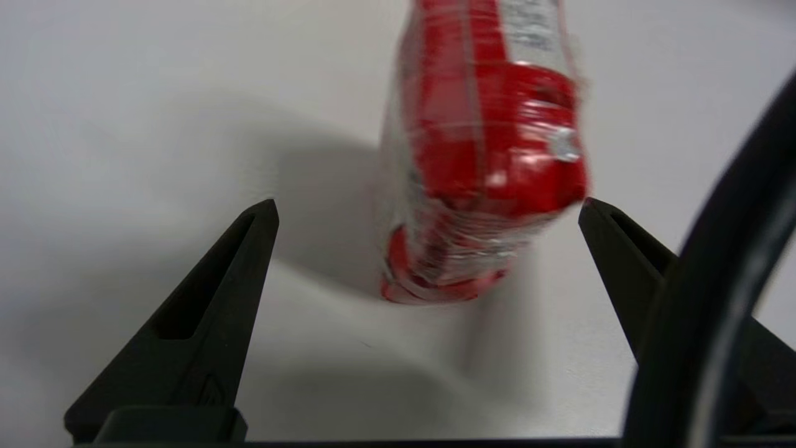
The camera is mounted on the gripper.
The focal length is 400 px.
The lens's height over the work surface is 136 millimetres.
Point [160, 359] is 62 millimetres above the work surface.
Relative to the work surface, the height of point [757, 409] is 72 millimetres.
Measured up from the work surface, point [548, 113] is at 85 millimetres.
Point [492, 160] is 84 millimetres above the work surface.
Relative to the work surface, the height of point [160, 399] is 67 millimetres.
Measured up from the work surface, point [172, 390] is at 65 millimetres.
